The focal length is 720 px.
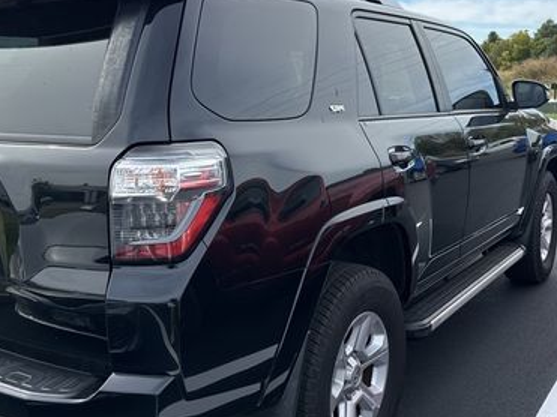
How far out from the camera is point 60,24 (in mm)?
2371

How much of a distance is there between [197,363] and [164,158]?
2.00 feet

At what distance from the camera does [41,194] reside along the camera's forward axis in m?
2.14

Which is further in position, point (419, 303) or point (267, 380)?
point (419, 303)

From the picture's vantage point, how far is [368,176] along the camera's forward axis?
2.84 meters

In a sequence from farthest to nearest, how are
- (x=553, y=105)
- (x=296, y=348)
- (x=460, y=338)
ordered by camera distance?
(x=553, y=105)
(x=460, y=338)
(x=296, y=348)

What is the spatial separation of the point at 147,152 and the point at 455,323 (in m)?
3.17

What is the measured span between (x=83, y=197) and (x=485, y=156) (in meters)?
2.71

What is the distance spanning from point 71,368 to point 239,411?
1.77ft

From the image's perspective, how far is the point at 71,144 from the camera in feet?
7.12

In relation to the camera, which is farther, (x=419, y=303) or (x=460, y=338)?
(x=460, y=338)

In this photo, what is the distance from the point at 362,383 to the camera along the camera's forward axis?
9.67 ft

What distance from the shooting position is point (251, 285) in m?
2.24

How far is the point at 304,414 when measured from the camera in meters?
2.51

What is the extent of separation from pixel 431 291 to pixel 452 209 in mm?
473

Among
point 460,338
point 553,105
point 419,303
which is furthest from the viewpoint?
point 553,105

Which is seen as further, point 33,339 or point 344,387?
point 344,387

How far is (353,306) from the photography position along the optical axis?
269cm

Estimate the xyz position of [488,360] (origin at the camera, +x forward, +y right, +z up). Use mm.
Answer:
(4108, 1179, -854)

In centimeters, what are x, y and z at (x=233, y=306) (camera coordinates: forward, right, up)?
(219, -14, -30)

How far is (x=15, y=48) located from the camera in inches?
97.3

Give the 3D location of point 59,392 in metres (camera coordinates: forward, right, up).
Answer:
(2.09, -0.64, -0.53)

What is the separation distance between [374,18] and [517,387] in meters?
2.02
